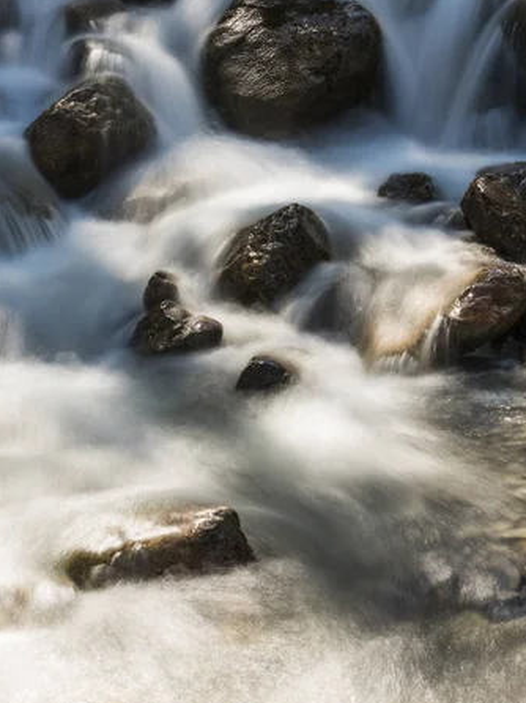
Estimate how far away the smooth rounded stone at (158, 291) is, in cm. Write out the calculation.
Edges: (159, 270), (159, 306)
Actual size ≈ 22.3 cm
Apparent size = 306 − 270 = 36 px
Focal length ≈ 970 px
Depth = focal length × actual size / apparent size = 970 × 22.3 / 36 = 600.9 cm
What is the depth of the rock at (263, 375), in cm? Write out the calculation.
Edges: (239, 375), (292, 375)
Actual size ≈ 28.0 cm
Apparent size = 292 − 239 = 53 px
Depth = focal length × actual size / apparent size = 970 × 28.0 / 53 = 512.5 cm
